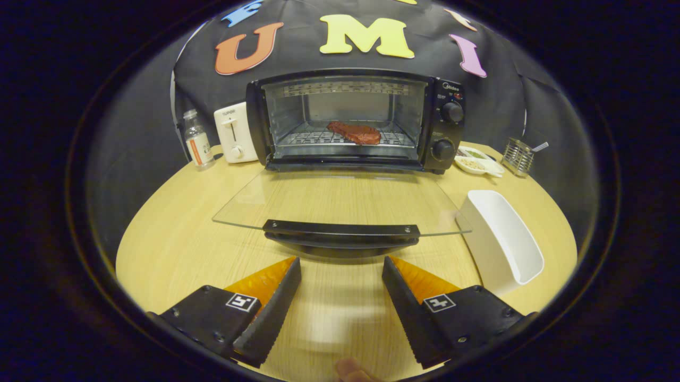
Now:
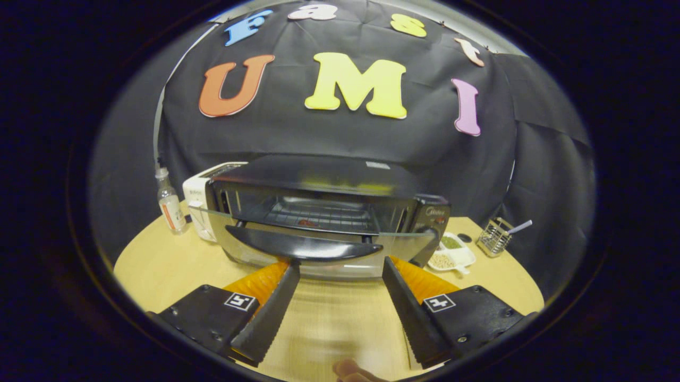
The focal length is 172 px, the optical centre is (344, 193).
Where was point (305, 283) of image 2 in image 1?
[342, 174]
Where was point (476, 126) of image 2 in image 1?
[481, 69]
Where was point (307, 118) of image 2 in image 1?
[324, 60]
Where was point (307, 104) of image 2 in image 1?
[322, 50]
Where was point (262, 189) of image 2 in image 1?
[304, 75]
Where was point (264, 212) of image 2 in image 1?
[296, 125]
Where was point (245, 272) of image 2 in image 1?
[277, 175]
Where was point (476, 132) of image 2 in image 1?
[482, 74]
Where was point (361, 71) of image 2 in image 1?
[366, 26]
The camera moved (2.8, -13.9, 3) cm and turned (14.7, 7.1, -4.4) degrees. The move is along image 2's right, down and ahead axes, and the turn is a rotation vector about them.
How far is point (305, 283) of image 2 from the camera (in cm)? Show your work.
In image 1: (342, 174)
Lens distortion: too large to triangulate
Depth by eye ≈ 24.6 cm
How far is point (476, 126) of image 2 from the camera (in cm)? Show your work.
In image 1: (481, 69)
Lens distortion: too large to triangulate
Depth by eye ≈ 51.0 cm
